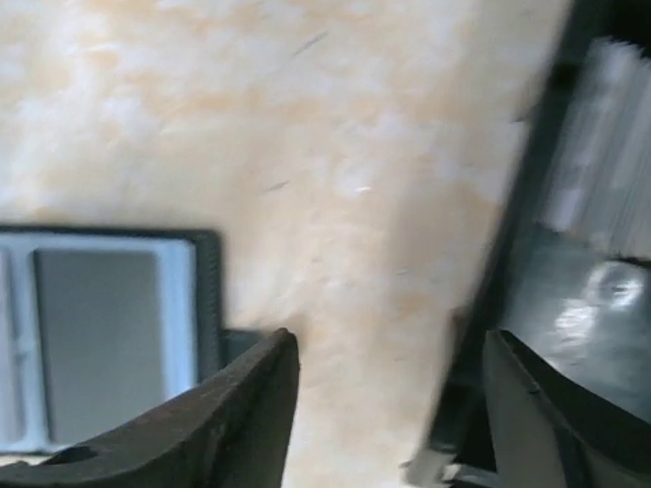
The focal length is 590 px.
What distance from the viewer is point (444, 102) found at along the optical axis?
226 millimetres

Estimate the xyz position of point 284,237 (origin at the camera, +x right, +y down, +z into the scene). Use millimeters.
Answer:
(-16, -2, 247)

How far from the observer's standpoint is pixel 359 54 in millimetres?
231

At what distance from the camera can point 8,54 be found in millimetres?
262

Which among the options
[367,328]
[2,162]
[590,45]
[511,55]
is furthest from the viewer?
[2,162]

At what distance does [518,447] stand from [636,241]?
0.079 meters

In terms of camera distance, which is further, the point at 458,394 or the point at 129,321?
the point at 129,321

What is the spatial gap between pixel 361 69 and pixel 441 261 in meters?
0.081

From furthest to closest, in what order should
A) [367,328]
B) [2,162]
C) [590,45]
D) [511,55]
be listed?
[2,162]
[367,328]
[511,55]
[590,45]

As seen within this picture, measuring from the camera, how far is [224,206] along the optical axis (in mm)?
251

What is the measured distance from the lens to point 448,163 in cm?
22.9

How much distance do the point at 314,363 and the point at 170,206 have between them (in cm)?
8.8

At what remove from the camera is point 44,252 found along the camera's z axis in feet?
0.845

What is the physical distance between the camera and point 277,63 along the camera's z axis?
0.239m

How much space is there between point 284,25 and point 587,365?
0.181 m

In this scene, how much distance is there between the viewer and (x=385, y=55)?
22.9cm

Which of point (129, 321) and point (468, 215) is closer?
point (468, 215)

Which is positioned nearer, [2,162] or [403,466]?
[403,466]

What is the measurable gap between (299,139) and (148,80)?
0.216 ft

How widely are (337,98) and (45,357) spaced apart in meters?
0.162

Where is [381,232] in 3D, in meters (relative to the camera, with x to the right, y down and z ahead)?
(0.023, -0.005, 0.238)

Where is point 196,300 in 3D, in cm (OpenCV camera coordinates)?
(-5.1, 2.3, 24.9)

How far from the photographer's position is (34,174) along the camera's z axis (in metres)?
0.267
